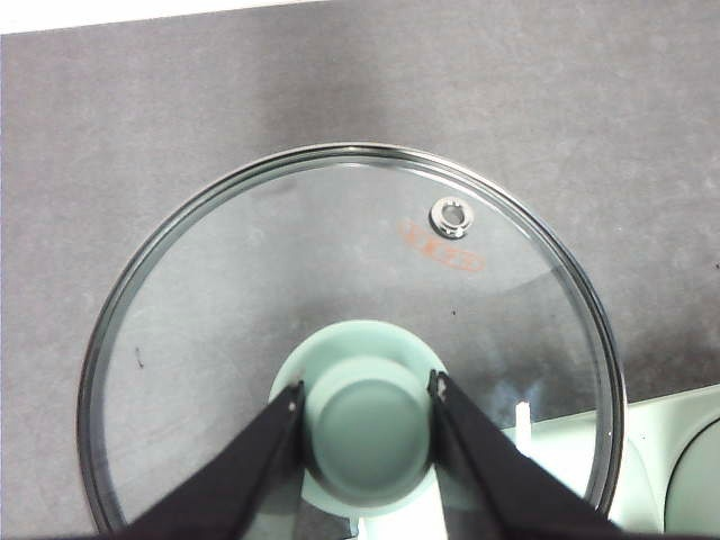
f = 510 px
[request] I'd like the distance from the camera to point (45, 327). Give it in metres. Format: JSON
[reply] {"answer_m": 0.365}
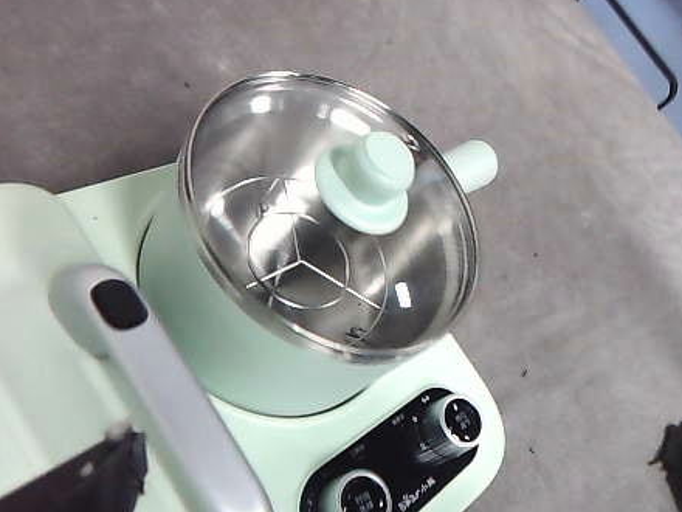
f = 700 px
[request] I'd like the distance from the camera to point (172, 83). Give it in metres. Format: JSON
[reply] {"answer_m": 0.527}
